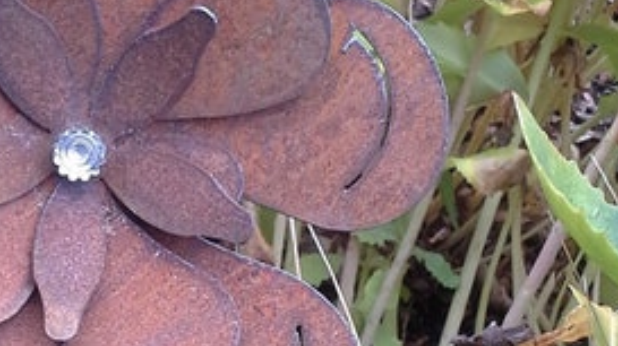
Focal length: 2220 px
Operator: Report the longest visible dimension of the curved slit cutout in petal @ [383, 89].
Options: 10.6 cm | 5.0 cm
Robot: 5.0 cm
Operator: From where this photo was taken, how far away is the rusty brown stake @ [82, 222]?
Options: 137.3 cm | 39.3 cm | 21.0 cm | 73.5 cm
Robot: 73.5 cm
